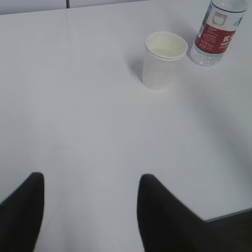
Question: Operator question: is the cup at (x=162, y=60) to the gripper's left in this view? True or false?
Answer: false

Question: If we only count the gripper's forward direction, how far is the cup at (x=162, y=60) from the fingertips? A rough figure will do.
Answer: 33 centimeters

